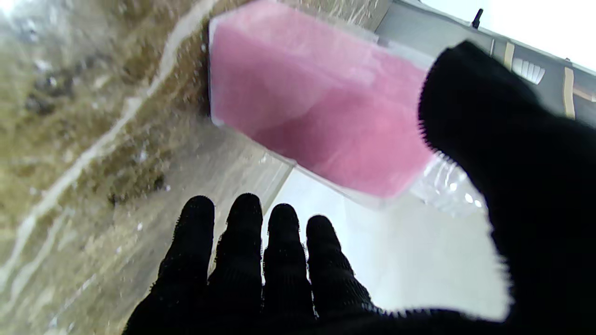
The distance from the camera to pixel (184, 162) comes out to 15 centimetres.
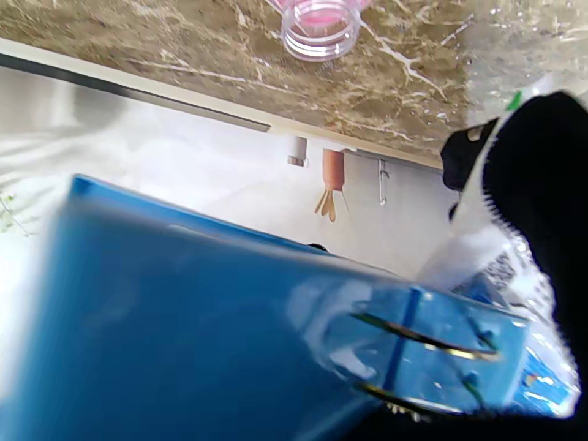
The distance from the camera to pixel (255, 21) comes out to 38 centimetres.
